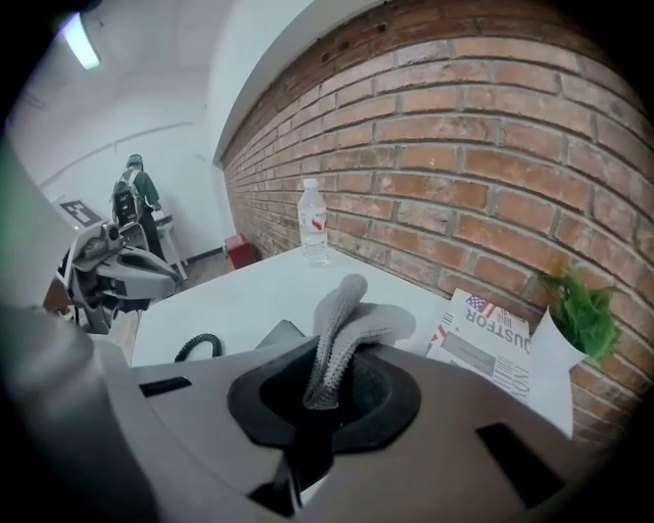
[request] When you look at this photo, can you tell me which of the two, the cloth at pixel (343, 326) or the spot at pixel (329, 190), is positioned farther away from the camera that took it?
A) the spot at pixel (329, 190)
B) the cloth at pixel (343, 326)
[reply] A
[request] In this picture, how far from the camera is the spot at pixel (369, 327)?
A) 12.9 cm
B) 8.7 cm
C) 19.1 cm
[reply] B
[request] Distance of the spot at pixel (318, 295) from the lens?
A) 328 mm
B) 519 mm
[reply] A
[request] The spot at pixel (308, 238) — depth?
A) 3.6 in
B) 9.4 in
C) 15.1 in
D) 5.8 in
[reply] C
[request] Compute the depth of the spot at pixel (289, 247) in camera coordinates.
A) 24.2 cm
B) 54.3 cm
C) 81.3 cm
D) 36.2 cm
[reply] C
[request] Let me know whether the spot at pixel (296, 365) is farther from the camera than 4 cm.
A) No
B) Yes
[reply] B
